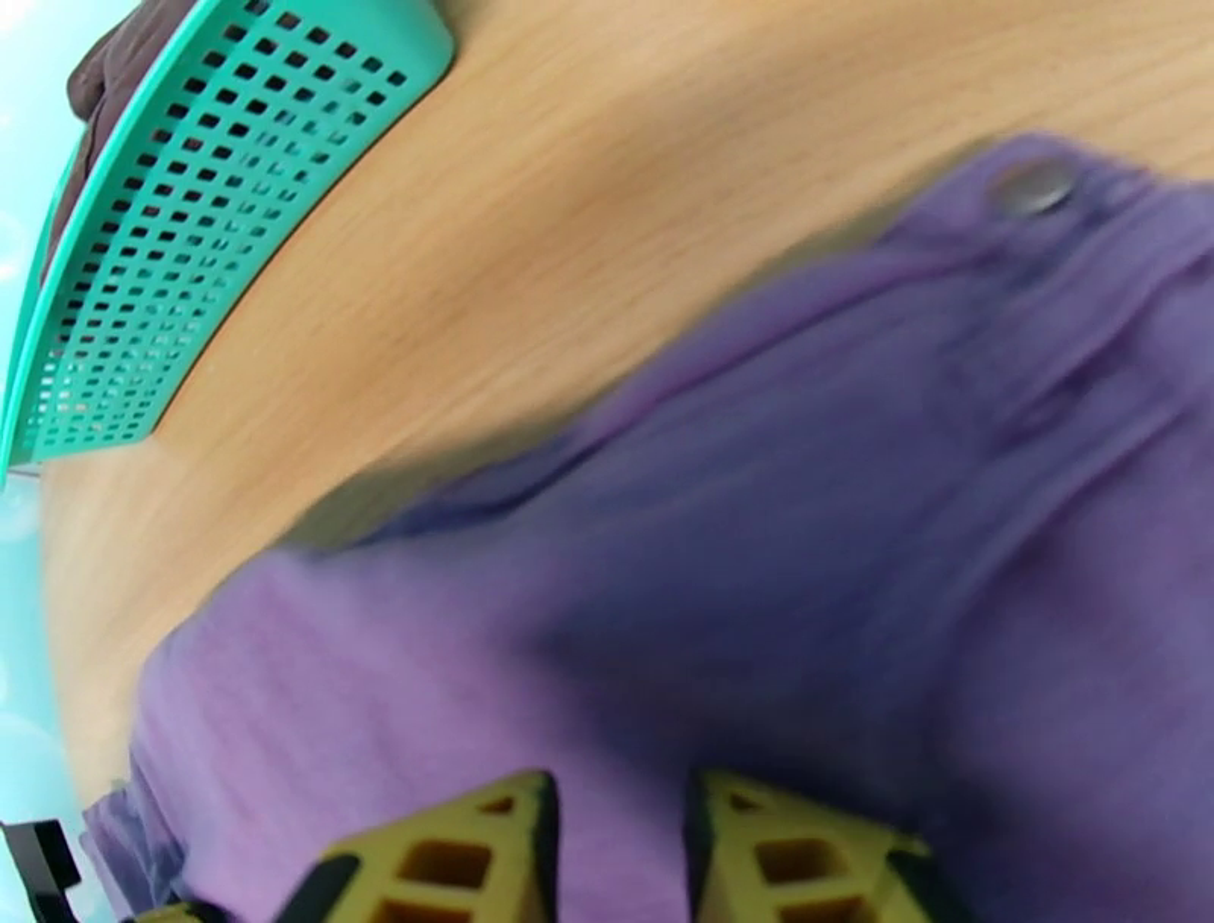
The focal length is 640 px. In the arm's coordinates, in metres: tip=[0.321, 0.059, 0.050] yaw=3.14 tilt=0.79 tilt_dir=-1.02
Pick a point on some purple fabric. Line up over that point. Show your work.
Purple fabric: at (874, 553)
Going straight down, the gripper lands at: (708, 750)
Error right in the image ≈ 0.033 m
Error up in the image ≈ 0.038 m
Image right, in the arm's axes = (cos(yaw), sin(yaw)) = (cos(3.14), sin(3.14)) = (-1.000, 0.002)
Image up, in the arm's axes = (-sin(yaw), cos(yaw)) = (-0.002, -1.000)
Move = error right × image right + error up × image up = 0.033 × (-1.000, 0.002) + 0.038 × (-0.002, -1.000) = (-0.033, -0.038) m
Target = tip + move = (0.321, 0.059) + (-0.033, -0.038) = (0.288, 0.021) m
Length of the move = √((-0.033)² + (-0.038)²) = 0.050 m
Lined up to begin with (within 0.02 m)? 0.050 ≥ 0.02, so no
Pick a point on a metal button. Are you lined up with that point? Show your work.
Metal button: at (1034, 187)
Going straight down, the gripper lands at: (708, 750)
Error right in the image ≈ 0.079 m
Error up in the image ≈ 0.110 m
Image right, in the arm's axes = (cos(yaw), sin(yaw)) = (cos(3.14), sin(3.14)) = (-1.000, 0.002)
Image up, in the arm's axes = (-sin(yaw), cos(yaw)) = (-0.002, -1.000)
Move = error right × image right + error up × image up = 0.079 × (-1.000, 0.002) + 0.110 × (-0.002, -1.000) = (-0.079, -0.110) m
Target = tip + move = (0.321, 0.059) + (-0.079, -0.110) = (0.242, -0.051) m
Length of the move = √((-0.079)² + (-0.110)²) = 0.135 m
Lined up (within 0.02 m)? 0.135 ≥ 0.02, so no
